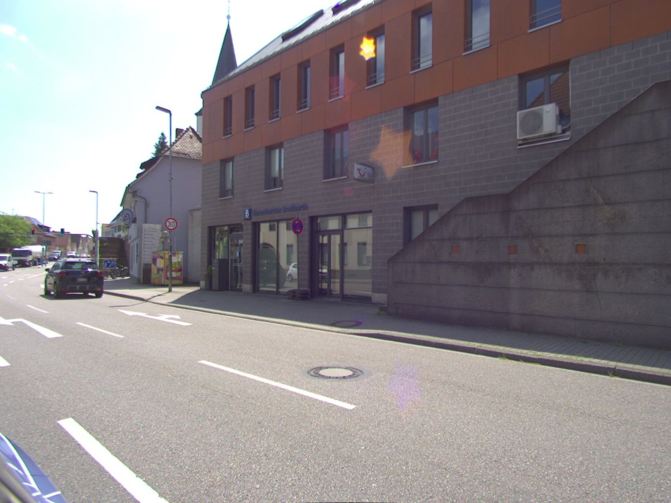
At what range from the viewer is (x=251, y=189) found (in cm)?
1810

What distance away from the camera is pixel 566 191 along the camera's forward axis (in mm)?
7630

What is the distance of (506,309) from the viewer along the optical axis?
8.35m

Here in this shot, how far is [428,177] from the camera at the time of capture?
11970mm

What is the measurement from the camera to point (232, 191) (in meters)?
19.5

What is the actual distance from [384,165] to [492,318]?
6293mm

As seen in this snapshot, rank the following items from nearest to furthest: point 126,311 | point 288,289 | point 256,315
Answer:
point 256,315, point 126,311, point 288,289

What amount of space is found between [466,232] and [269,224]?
1085cm

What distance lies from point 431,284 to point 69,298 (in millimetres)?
15127

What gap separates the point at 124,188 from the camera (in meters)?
26.1

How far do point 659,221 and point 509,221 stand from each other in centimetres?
245

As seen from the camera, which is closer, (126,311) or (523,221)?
(523,221)

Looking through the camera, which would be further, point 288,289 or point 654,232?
point 288,289

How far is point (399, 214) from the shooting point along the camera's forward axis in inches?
499

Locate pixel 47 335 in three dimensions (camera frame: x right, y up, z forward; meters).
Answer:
(-5.48, -1.55, 8.18)

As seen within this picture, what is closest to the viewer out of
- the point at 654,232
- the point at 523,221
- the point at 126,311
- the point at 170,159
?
the point at 654,232

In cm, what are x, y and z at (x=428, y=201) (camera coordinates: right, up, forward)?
(268, 140, 1196)

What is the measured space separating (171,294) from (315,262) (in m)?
6.80

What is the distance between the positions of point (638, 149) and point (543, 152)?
3030 mm

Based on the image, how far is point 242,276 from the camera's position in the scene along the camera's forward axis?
867 inches

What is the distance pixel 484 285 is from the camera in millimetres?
8674

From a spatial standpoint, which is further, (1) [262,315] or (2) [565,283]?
(1) [262,315]

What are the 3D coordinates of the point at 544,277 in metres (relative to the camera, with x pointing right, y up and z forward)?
(3.98, -0.48, 7.84)
